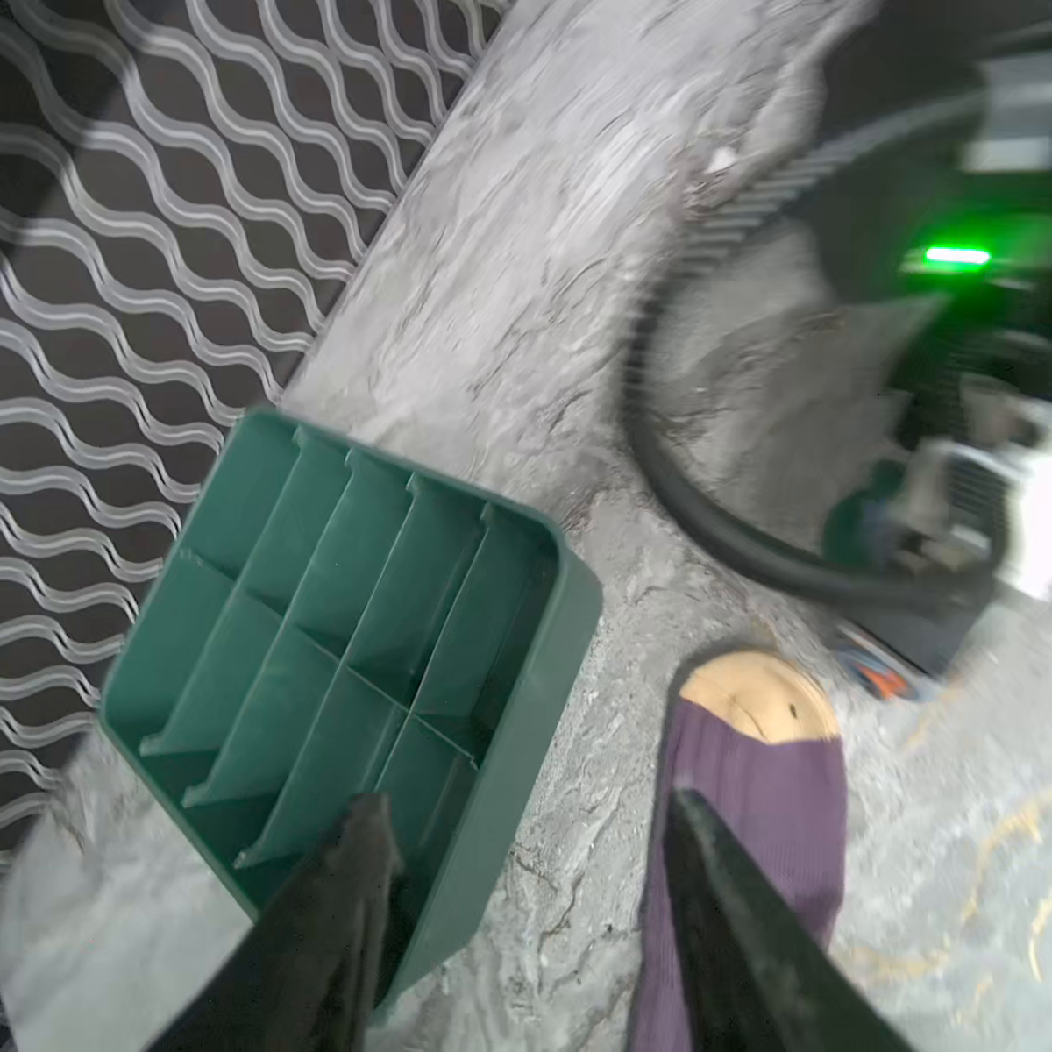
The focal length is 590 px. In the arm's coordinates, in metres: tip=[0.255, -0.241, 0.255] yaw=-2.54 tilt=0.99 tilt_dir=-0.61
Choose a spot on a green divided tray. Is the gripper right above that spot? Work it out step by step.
Green divided tray: pixel (358, 644)
Where the gripper would land: (760, 800)
Offset right in the image ≈ -0.211 m
Offset up in the image ≈ 0.082 m
Image right, in the arm's axes = (cos(yaw), sin(yaw)) = (cos(-2.54), sin(-2.54)) = (-0.824, -0.566)
Image up, in the arm's axes = (-sin(yaw), cos(yaw)) = (0.566, -0.824)
Move = offset right × image right + offset up × image up = -0.211 × (-0.824, -0.566) + 0.082 × (0.566, -0.824) = (0.220, 0.052) m
Goal = tip + move = (0.255, -0.241) + (0.220, 0.052) = (0.475, -0.189) m
Length of the move = √(0.220² + 0.052²) = 0.226 m
Lined up (within 0.02 m)? 0.226 ≥ 0.02, so no
